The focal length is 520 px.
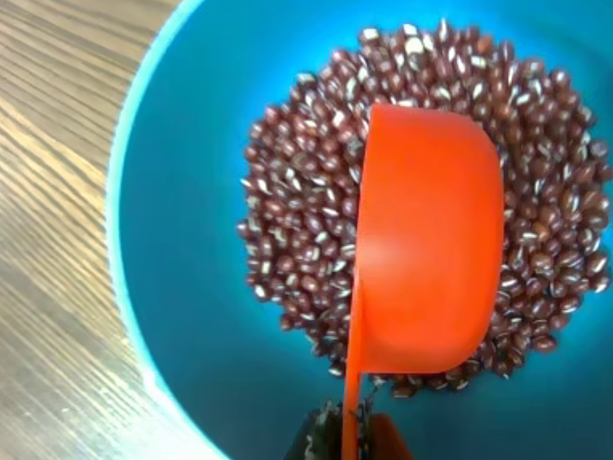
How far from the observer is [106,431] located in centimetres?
28.3

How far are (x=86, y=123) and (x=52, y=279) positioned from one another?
8.4 centimetres

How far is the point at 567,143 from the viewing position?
162 millimetres

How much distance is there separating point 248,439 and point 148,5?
0.215 metres

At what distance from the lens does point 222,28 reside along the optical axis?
15.7 centimetres

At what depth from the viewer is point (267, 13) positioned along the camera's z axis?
0.162m

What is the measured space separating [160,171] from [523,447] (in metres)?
0.138

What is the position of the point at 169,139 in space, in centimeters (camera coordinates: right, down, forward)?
(-4.1, -2.8, 16.7)

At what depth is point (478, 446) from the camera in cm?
15.5

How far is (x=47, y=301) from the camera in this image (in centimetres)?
29.2

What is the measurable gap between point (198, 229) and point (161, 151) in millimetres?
30

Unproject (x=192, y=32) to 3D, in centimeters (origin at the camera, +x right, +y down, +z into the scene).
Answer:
(-3.1, -5.5, 15.2)

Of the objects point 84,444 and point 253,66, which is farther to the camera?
point 84,444

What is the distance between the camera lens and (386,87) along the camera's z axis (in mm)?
176

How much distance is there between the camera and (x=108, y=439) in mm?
283

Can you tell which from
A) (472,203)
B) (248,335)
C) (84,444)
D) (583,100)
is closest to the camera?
(472,203)

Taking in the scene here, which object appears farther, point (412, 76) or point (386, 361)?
point (412, 76)

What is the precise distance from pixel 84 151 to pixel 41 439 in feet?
0.520

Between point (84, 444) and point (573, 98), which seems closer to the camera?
point (573, 98)

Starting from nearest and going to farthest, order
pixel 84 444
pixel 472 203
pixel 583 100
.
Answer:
pixel 472 203, pixel 583 100, pixel 84 444

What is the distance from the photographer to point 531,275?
0.554ft

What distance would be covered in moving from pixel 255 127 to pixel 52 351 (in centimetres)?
18.5

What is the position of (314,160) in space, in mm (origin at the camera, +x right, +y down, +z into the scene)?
(3, -24, 183)
